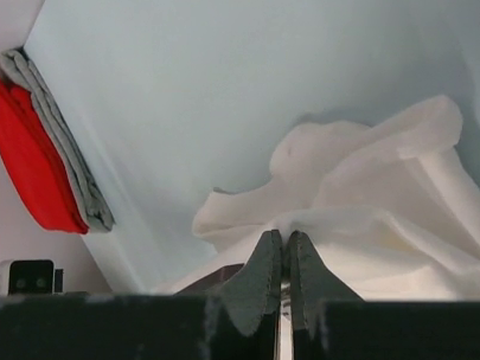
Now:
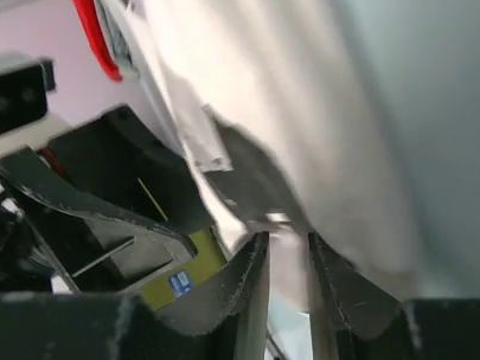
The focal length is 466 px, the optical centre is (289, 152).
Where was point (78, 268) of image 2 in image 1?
out of view
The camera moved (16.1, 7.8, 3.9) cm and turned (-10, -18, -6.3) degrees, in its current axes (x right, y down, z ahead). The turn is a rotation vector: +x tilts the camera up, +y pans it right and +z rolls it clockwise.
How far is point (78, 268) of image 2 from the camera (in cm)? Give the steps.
Same point in image 1: out of view, so can't triangulate
Estimated depth: about 28.6 cm
